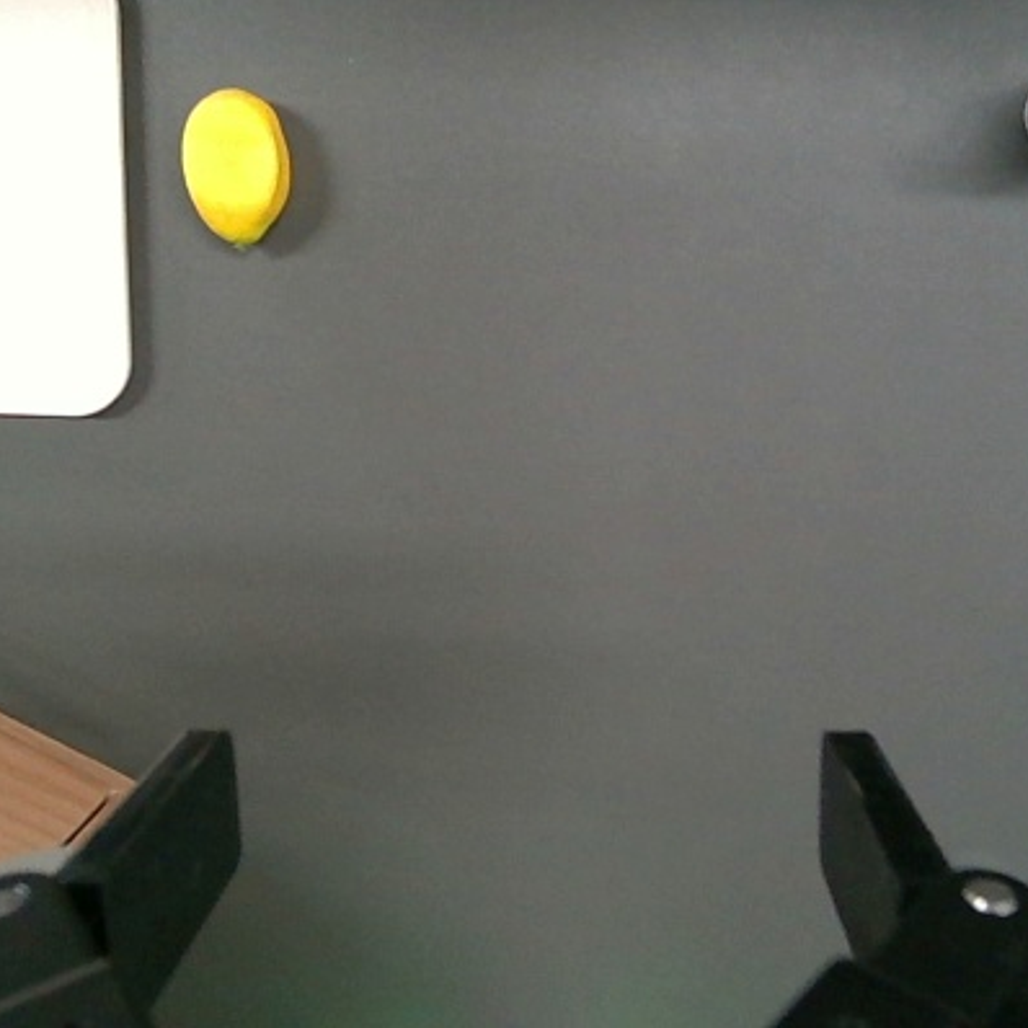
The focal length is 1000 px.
To move the yellow lemon farther from the middle of the picture, which way would it have to go, left or right? -> left
If the camera turned toward the yellow lemon and badly overshot, from which edge of the view would the yellow lemon leave, right or left? -> right
